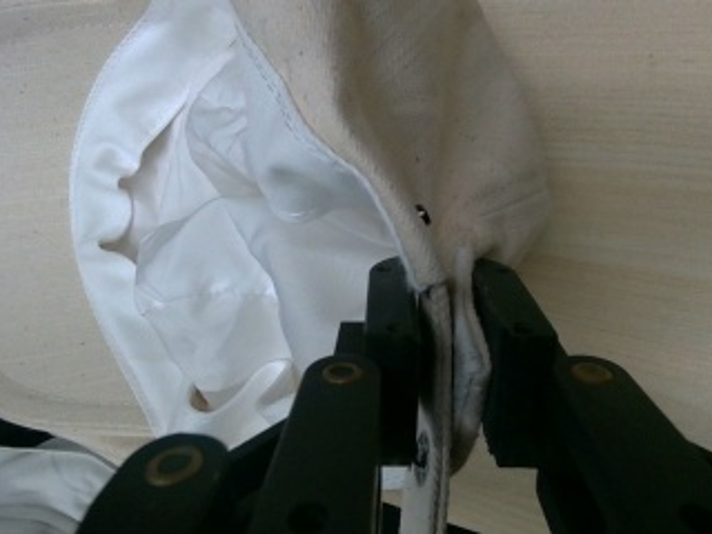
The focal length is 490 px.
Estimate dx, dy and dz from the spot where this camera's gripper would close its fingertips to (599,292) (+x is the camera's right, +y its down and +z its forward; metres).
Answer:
(0.062, 0.002, 0.042)

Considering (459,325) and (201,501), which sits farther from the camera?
(459,325)

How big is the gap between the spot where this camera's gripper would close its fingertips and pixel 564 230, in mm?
70

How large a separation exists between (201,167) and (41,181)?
0.254 feet

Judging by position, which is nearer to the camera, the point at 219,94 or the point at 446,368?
the point at 446,368

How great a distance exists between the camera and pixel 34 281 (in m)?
0.22

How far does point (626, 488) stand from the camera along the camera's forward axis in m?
0.05

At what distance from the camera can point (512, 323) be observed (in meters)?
0.07

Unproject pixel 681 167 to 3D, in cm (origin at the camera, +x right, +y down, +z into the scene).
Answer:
(9.9, -3.0, 13.9)

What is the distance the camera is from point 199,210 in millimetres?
200

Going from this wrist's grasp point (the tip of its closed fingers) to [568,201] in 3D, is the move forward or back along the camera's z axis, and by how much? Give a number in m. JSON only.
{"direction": "forward", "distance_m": 0.043}

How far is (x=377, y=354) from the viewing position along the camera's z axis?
7.6 centimetres

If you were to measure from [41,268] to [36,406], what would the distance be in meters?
0.06

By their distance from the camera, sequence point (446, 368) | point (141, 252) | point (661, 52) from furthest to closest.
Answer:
point (141, 252)
point (661, 52)
point (446, 368)

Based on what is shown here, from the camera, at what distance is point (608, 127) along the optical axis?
0.479 ft

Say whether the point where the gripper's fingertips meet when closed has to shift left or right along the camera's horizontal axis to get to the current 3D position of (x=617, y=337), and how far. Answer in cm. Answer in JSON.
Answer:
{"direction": "right", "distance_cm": 6.8}

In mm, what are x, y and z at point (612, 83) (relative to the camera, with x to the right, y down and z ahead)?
(80, -57, 144)

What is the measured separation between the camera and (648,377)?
0.492ft

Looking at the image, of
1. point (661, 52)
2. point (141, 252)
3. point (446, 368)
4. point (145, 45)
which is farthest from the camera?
point (141, 252)

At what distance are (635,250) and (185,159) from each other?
0.17 m

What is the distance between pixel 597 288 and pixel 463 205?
0.08 metres

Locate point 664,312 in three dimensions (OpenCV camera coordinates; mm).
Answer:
(98, 15, 146)

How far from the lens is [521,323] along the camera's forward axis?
7.4cm

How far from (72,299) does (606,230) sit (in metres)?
0.22

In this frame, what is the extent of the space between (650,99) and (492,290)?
0.10 meters

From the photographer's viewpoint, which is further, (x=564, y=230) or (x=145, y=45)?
(x=145, y=45)

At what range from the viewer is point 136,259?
21.5cm
